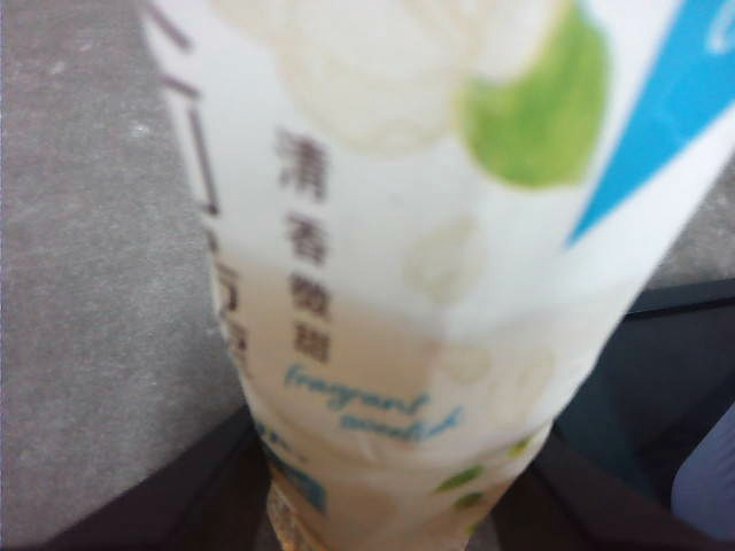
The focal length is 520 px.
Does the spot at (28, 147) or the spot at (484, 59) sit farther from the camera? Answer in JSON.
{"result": "spot at (28, 147)"}
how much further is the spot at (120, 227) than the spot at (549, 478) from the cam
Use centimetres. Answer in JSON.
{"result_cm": 14.3}
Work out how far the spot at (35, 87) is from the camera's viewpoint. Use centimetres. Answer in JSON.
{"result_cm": 28.5}
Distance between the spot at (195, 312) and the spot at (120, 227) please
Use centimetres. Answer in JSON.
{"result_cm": 5.9}
